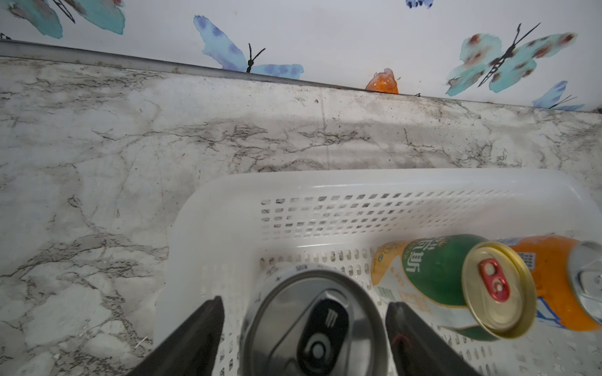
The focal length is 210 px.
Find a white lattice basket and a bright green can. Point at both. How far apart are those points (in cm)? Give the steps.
White lattice basket: pixel (254, 220), depth ≈ 15.9 cm
Bright green can: pixel (462, 279), depth ≈ 12.7 cm
Gap in the image plane ≈ 13.6 cm
Depth gap = 15.9 - 12.7 = 3.2 cm
Total distance = sqrt(gap in the image plane^2 + depth gap^2) = sqrt(13.6^2 + 3.2^2) = 14.0 cm
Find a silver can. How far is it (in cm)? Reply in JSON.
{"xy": [312, 329], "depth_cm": 7.7}
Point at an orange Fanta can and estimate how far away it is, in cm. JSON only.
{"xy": [548, 255], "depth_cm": 15.4}
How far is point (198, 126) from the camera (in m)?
0.25
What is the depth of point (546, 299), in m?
0.15
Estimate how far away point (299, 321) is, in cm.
7.7
